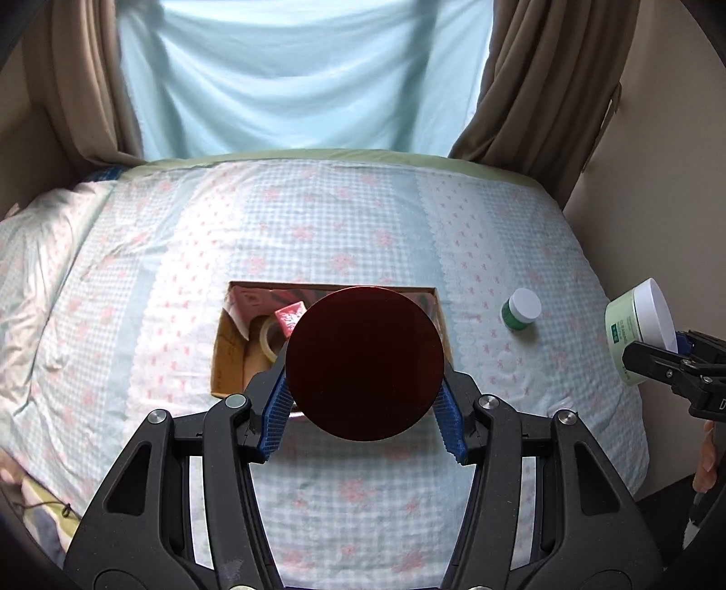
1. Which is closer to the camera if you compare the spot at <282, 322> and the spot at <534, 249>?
the spot at <282, 322>
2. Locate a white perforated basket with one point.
This photo doesn't show any white perforated basket.
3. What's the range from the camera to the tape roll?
40.2 cm
